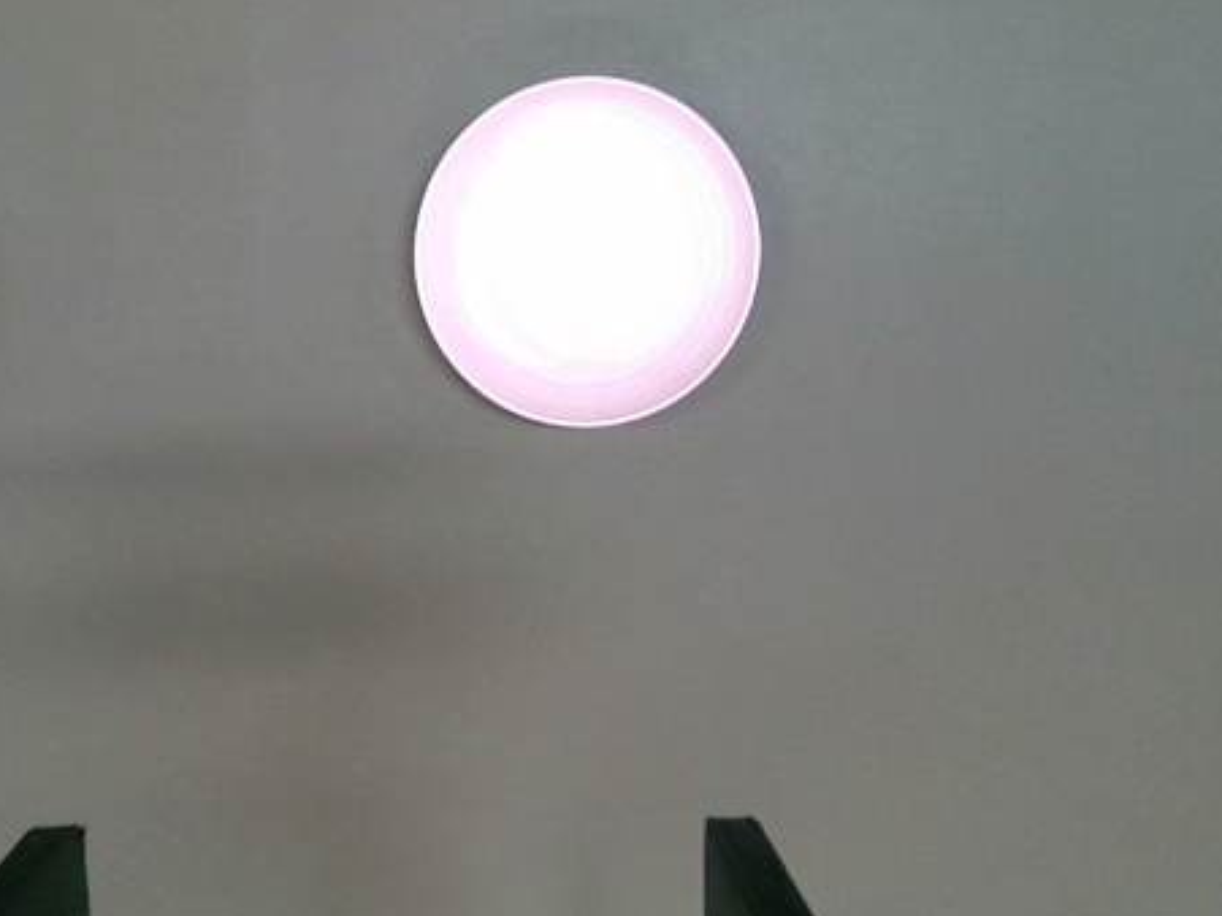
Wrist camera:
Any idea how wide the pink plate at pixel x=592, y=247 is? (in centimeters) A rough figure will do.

20cm

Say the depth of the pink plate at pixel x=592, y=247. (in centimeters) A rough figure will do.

62cm

